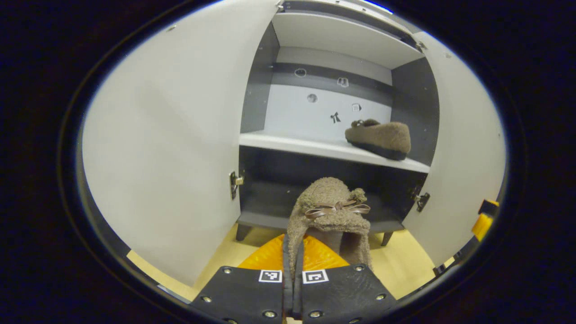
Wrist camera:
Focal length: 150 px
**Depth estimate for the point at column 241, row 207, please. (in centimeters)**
35.0

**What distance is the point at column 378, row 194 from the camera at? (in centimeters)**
47.4

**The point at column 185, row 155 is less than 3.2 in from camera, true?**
No

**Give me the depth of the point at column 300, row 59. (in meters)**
0.443

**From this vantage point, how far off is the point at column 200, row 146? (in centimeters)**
15.8

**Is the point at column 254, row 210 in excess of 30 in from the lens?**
No

